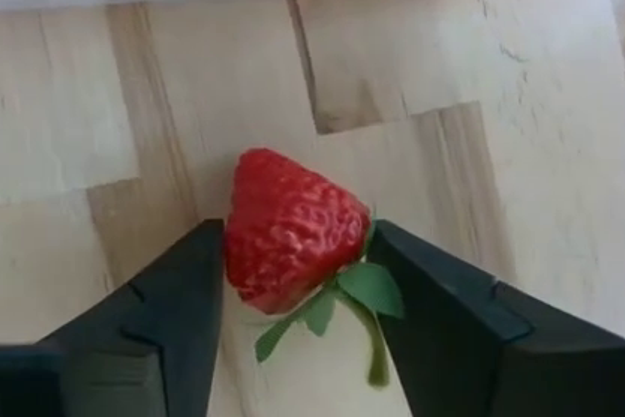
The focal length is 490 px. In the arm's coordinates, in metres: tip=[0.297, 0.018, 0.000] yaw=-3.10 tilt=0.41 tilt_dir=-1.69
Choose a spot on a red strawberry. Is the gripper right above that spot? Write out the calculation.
Red strawberry: at (294, 245)
Going straight down, the gripper lands at: (309, 240)
Gap right in the image ≈ -0.005 m
Gap up in the image ≈ 0.000 m
Image right, in the arm's axes = (cos(yaw), sin(yaw)) = (cos(-3.10), sin(-3.10)) = (-0.999, -0.042)
Image up, in the arm's axes = (-sin(yaw), cos(yaw)) = (0.042, -0.999)
Move = gap right × image right + gap up × image up = -0.005 × (-0.999, -0.042) + 0.000 × (0.042, -0.999) = (0.005, 0.000) m
Target = tip + move = (0.297, 0.018) + (0.005, 0.000) = (0.302, 0.018) m
Length of the move = √(0.005² + 0.000²) = 0.005 m
Lined up (within 0.02 m)? 0.005 < 0.02, so yes
